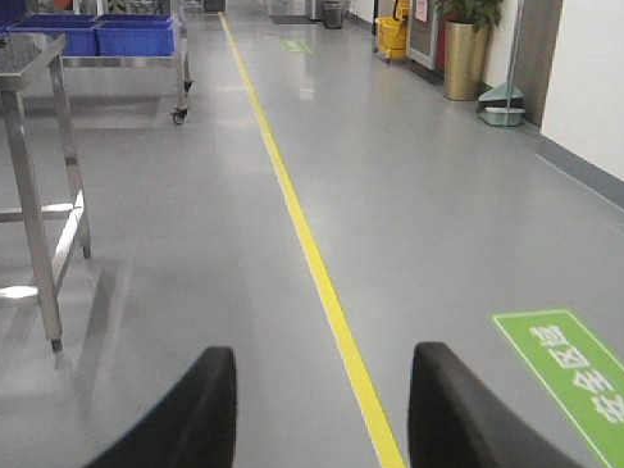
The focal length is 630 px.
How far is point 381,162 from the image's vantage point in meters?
3.312

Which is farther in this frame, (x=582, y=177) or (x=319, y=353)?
(x=582, y=177)

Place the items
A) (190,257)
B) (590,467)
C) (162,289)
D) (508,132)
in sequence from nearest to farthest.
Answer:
(590,467) → (162,289) → (190,257) → (508,132)

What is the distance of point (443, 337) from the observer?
6.191 ft

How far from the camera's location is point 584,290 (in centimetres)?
216.3

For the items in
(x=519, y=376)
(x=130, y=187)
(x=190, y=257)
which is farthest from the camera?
(x=130, y=187)

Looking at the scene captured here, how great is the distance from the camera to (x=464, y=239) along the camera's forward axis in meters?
2.506

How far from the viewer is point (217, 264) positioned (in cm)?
227.5

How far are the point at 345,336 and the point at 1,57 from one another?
3.909 ft

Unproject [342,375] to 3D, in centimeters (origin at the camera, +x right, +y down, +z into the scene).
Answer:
(8.4, 38.5, 172.5)

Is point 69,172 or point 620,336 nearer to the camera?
point 620,336

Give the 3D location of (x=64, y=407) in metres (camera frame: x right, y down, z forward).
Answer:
(-0.613, 0.430, 1.600)

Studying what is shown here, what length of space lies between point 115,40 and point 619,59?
267.3cm

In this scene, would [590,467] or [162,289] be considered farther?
[162,289]

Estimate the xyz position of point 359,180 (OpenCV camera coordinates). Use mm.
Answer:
(231, -262, 3067)

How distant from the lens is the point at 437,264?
2307 millimetres

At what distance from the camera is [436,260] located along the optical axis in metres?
2.339

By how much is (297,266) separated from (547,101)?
6.184 feet

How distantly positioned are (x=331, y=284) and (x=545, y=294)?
72.6 centimetres

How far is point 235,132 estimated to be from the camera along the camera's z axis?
3.729m

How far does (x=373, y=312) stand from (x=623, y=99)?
165.8 cm

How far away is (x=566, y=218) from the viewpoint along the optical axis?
8.919 feet

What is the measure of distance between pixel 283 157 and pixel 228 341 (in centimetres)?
167.3
